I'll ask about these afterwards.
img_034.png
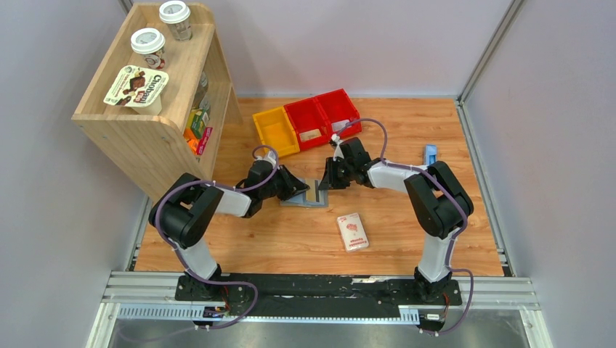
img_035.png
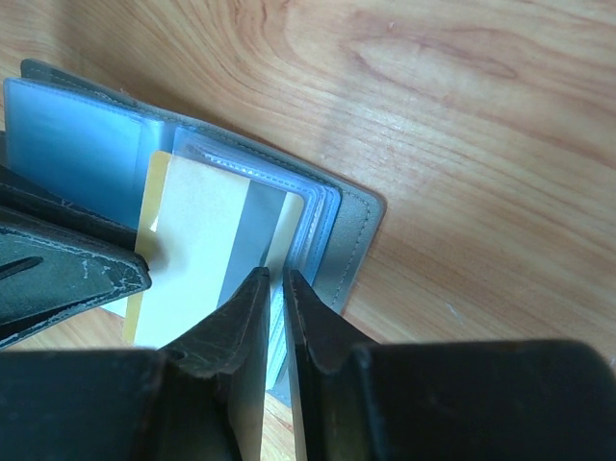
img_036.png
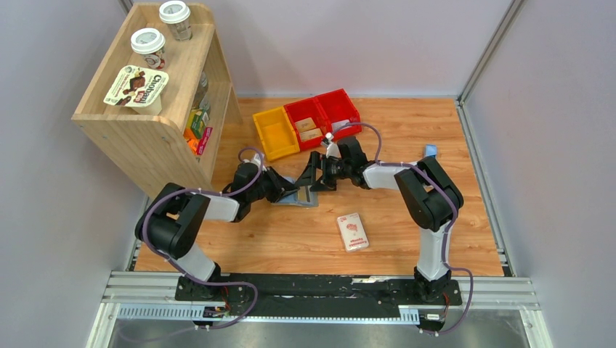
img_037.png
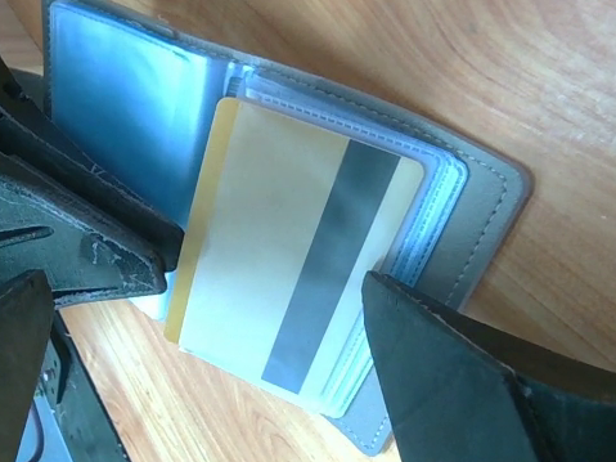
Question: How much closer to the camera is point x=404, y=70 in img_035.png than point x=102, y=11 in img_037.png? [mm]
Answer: 29 mm

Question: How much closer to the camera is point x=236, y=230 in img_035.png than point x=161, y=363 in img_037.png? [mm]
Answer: 146 mm

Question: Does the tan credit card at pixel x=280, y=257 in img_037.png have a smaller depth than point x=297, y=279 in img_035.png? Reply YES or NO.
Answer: NO

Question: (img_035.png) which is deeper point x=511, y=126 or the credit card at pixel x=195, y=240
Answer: the credit card at pixel x=195, y=240

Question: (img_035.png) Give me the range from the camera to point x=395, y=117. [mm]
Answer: around 125 mm

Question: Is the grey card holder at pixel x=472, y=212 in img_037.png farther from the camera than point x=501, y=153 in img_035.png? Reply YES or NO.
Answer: YES

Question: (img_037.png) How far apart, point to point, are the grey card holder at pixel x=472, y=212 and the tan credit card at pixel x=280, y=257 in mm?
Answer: around 51 mm

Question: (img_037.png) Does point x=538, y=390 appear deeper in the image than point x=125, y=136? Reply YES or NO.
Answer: NO

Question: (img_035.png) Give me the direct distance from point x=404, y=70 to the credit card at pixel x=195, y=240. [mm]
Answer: around 90 mm

